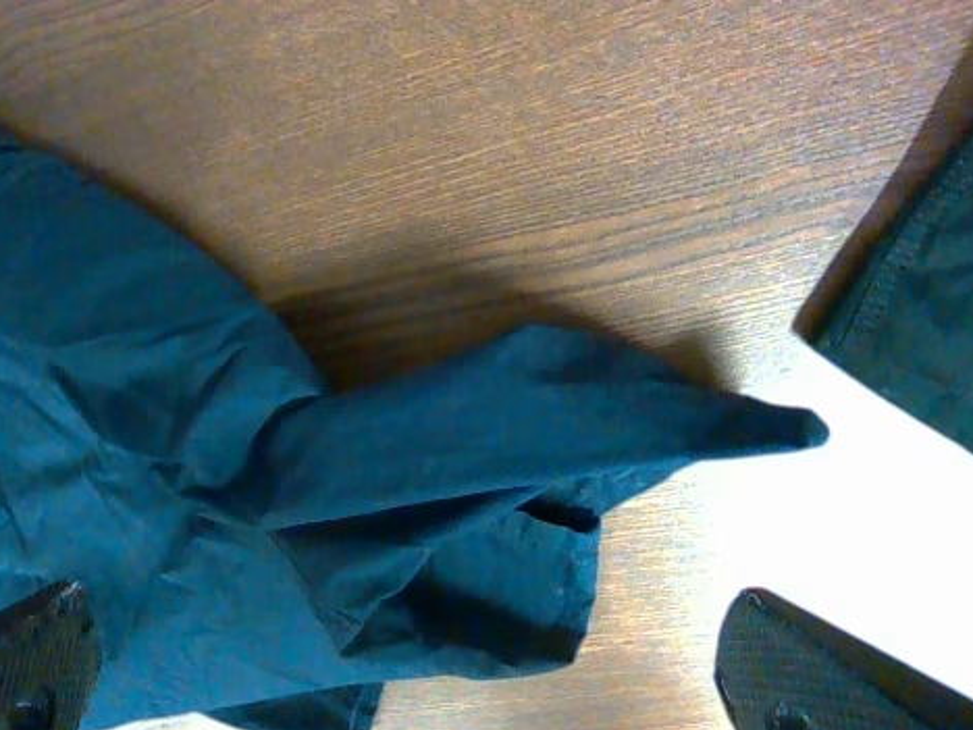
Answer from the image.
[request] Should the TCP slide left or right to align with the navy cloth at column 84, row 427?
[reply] left
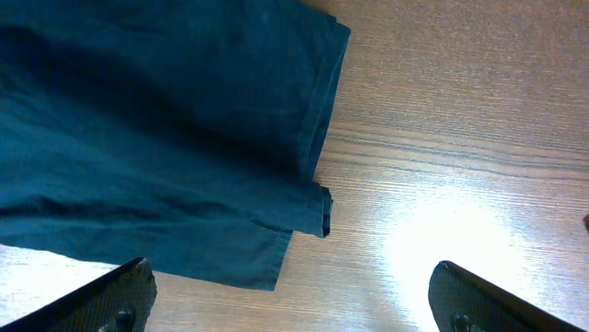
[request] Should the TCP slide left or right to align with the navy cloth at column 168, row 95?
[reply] left
